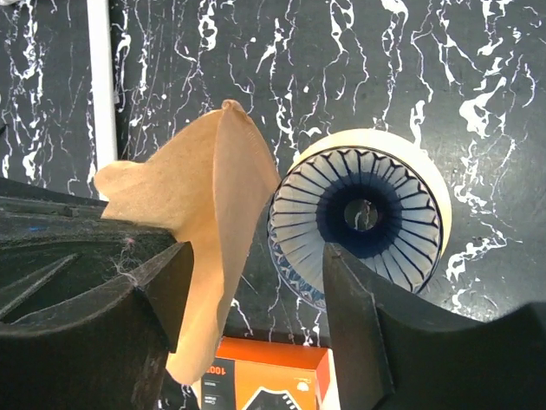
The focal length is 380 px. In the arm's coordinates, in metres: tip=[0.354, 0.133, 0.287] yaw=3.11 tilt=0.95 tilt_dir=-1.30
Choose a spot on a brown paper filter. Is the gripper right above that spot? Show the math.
Brown paper filter: at (198, 192)
Spot straight below the gripper: (253, 250)
Gap right in the picture ≈ -0.010 m
Gap up in the picture ≈ 0.023 m
Picture right, in the arm's axes = (cos(yaw), sin(yaw)) = (cos(3.11), sin(3.11)) = (-1.000, 0.032)
Picture up, in the arm's axes = (-sin(yaw), cos(yaw)) = (-0.032, -1.000)
Move = gap right · picture right + gap up · picture up = -0.010 · (-1.000, 0.032) + 0.023 · (-0.032, -1.000) = (0.009, -0.023) m
Target = tip + move = (0.354, 0.133) + (0.009, -0.023) = (0.363, 0.110) m
Distance to move = √(0.009² + (-0.023)²) = 0.025 m
Lined up (within 0.02 m)? 0.025 ≥ 0.02, so no
